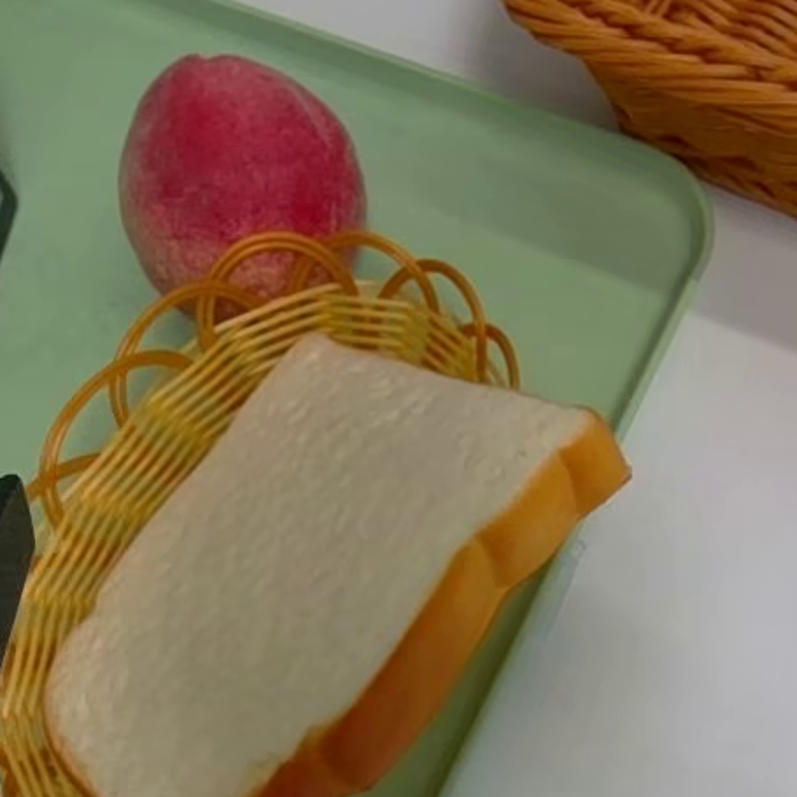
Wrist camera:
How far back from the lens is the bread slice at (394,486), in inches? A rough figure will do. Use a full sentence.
The range from the camera to the bread slice at (394,486) is 10 inches.
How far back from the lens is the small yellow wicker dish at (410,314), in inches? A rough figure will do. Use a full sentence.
The range from the camera to the small yellow wicker dish at (410,314) is 12 inches.
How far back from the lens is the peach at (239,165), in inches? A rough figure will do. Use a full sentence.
The range from the camera to the peach at (239,165) is 12 inches.
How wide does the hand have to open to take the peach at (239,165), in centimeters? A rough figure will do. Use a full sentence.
The real-world width of the peach at (239,165) is close to 6 centimeters.
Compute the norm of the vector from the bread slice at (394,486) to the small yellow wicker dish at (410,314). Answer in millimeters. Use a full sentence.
The segment joining the bread slice at (394,486) and the small yellow wicker dish at (410,314) has a length of 75 millimeters.
